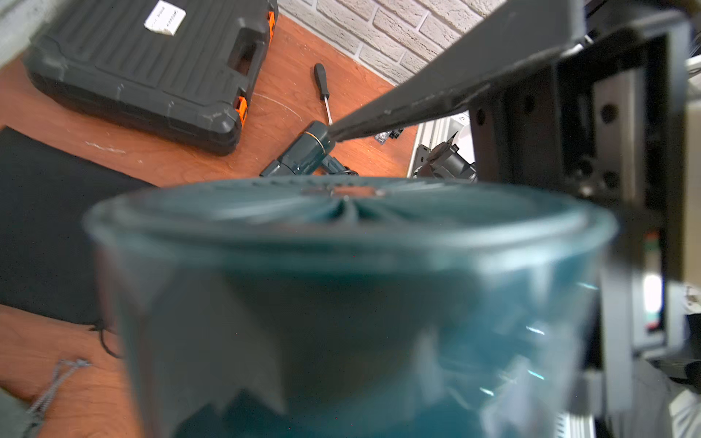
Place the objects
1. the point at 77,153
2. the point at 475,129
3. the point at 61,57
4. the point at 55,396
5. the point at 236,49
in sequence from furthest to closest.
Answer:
the point at 236,49 → the point at 77,153 → the point at 61,57 → the point at 55,396 → the point at 475,129

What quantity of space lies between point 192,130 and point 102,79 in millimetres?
126

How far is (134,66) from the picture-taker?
0.37 meters

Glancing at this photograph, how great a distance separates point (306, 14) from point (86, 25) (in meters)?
0.46

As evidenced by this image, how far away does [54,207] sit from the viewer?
0.34 m

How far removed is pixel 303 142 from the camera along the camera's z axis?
45.1 centimetres

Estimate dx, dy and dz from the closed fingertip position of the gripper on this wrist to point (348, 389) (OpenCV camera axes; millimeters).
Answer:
(1, -19, -44)

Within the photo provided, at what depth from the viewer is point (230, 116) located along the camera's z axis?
0.40 meters

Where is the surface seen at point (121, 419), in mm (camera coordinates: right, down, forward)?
(-284, 230, 311)

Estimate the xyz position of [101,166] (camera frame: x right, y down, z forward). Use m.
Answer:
(-0.368, -0.084, 0.370)

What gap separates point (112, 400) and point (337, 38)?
0.82 meters

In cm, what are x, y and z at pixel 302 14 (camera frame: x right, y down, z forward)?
(-10.8, -51.3, 63.4)

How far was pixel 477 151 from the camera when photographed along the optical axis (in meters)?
0.10

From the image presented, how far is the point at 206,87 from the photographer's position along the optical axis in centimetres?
40.1

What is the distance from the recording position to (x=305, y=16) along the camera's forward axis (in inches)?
25.06

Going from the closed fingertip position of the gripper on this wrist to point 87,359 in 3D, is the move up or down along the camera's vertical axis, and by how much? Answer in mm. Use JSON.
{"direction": "down", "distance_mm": 111}

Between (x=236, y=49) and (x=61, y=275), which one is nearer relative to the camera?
(x=61, y=275)

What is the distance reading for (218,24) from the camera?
0.44 meters

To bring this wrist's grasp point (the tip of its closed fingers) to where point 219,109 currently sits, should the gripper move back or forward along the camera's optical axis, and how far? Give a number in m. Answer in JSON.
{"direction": "forward", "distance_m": 0.302}

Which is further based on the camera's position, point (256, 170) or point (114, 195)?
point (256, 170)

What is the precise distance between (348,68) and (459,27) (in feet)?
0.91

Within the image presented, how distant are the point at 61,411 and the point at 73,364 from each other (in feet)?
0.16

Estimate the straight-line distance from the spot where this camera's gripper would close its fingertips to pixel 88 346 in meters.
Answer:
0.41

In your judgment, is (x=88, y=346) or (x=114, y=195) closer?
(x=88, y=346)

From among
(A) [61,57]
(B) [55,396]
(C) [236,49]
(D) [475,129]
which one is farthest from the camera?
(C) [236,49]

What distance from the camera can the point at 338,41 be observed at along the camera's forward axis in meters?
0.67

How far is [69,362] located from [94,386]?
0.04m
